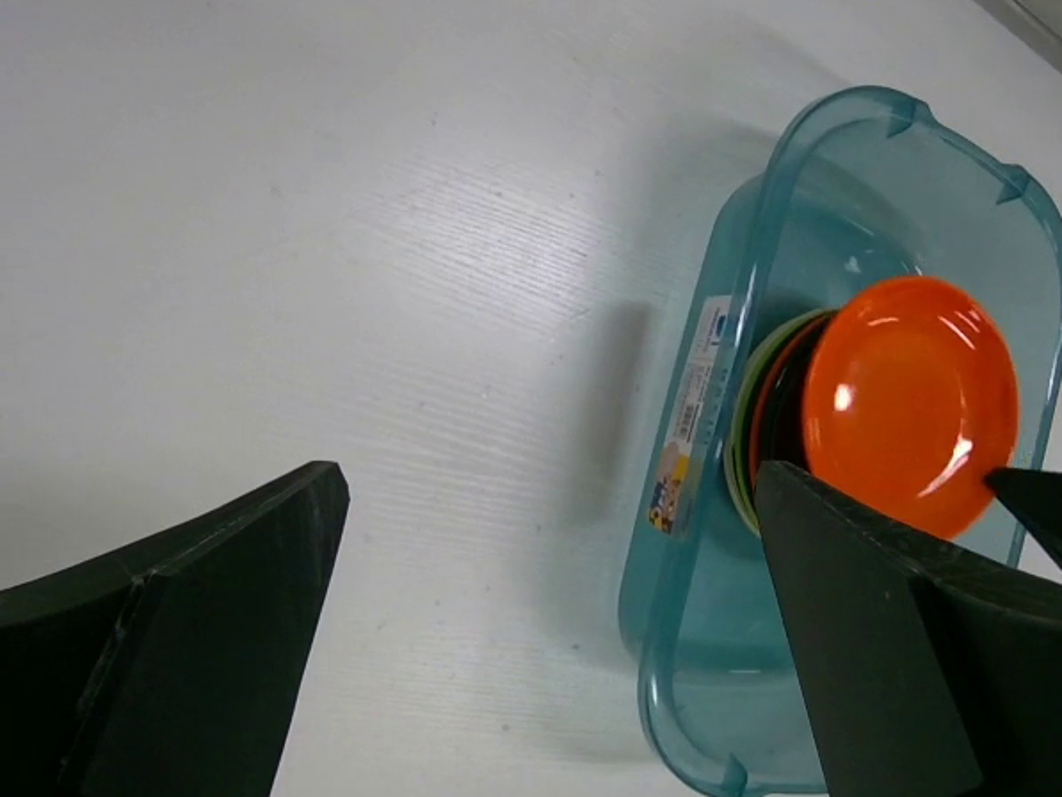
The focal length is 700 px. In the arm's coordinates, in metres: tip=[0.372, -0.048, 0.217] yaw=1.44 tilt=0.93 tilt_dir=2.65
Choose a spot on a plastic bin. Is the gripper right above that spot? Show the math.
Plastic bin: pixel (872, 193)
Spot straight below the gripper: (379, 418)
Error right in the image ≈ 0.291 m
Error up in the image ≈ 0.130 m
Image right, in the arm's axes = (cos(yaw), sin(yaw)) = (cos(1.44), sin(1.44)) = (0.130, 0.991)
Image up, in the arm's axes = (-sin(yaw), cos(yaw)) = (-0.991, 0.130)
Move = error right × image right + error up × image up = 0.291 × (0.130, 0.991) + 0.130 × (-0.991, 0.130) = (-0.091, 0.305) m
New position = tip + move = (0.372, -0.048) + (-0.091, 0.305) = (0.281, 0.257) m
Distance to move = √((-0.091)² + 0.305²) = 0.318 m
Lined up (within 0.02 m)? 0.318 ≥ 0.02, so no
